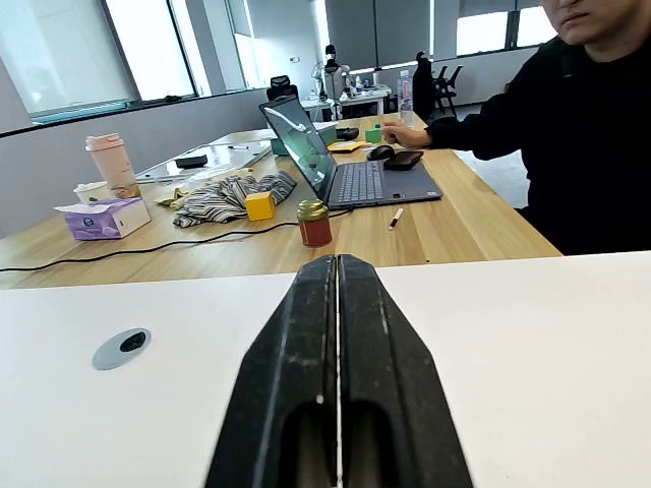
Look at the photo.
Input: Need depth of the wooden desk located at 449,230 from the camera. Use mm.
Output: ~550mm
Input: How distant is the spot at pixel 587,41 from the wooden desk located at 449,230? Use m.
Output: ~0.385m
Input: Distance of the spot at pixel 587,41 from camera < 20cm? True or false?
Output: False
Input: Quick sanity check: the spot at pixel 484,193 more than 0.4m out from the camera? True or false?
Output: True
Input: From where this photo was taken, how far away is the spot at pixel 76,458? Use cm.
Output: ~24.1cm
